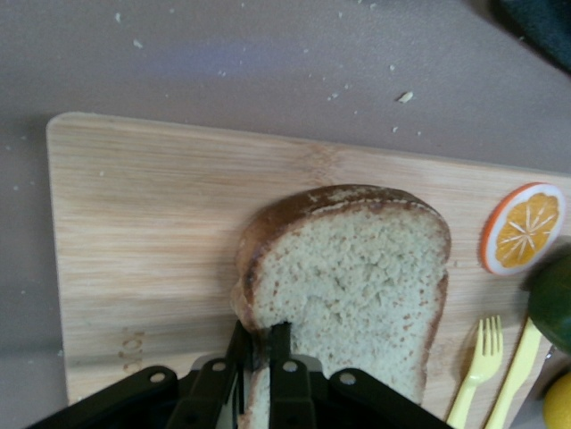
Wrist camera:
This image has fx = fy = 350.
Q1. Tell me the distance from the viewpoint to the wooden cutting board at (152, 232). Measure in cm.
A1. It's 13.4 centimetres away.

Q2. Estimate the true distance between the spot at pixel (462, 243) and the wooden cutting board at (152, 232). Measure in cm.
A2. Roughly 16.0 centimetres in a straight line.

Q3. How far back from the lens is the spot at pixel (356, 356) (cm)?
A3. I'd estimate 17.0 centimetres.

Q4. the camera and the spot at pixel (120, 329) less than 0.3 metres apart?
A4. Yep.

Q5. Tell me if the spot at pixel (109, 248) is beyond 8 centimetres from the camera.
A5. Yep.

